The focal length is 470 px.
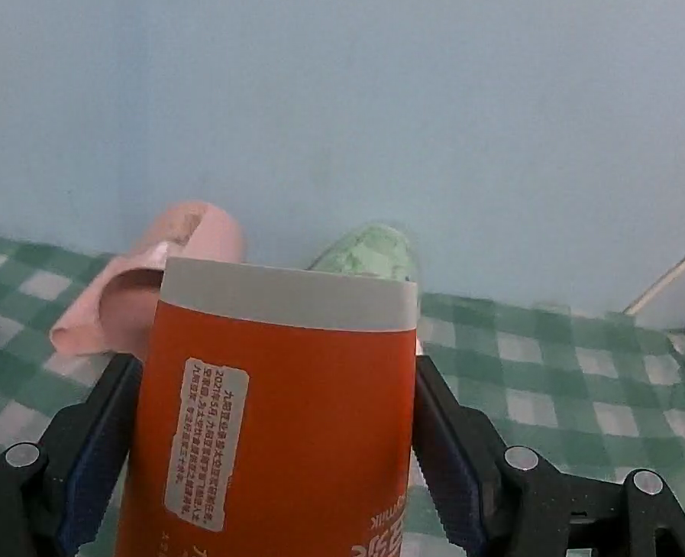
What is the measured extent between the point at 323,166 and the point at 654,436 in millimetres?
296

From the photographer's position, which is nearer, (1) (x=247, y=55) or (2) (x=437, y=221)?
(1) (x=247, y=55)

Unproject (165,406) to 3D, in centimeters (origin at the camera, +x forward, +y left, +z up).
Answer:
(8.5, 3.4, -2.5)

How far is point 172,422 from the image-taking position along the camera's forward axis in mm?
83

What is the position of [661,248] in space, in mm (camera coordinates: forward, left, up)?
(335, -274, 19)

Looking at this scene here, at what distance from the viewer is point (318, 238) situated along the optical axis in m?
0.33

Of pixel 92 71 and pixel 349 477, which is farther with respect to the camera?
pixel 92 71

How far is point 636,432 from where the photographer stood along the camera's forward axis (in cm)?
26.3

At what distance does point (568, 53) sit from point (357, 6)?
14.2cm

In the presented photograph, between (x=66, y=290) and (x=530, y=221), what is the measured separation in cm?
33.5

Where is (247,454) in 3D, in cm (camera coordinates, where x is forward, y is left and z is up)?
(7.9, 1.6, -3.2)

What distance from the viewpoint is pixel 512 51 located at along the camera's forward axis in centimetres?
26.2

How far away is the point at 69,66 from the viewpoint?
0.26 meters

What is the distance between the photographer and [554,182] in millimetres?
309

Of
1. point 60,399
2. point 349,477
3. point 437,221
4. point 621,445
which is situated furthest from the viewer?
point 437,221

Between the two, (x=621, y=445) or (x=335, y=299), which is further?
(x=621, y=445)

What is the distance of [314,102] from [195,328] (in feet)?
0.76

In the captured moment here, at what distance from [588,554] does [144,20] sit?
1.312ft

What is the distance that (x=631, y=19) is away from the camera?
242 mm

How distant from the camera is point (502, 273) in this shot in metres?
0.35

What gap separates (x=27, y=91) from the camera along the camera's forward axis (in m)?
0.27

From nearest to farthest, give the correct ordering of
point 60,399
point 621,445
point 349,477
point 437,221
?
1. point 349,477
2. point 60,399
3. point 621,445
4. point 437,221

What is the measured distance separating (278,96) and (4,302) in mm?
235
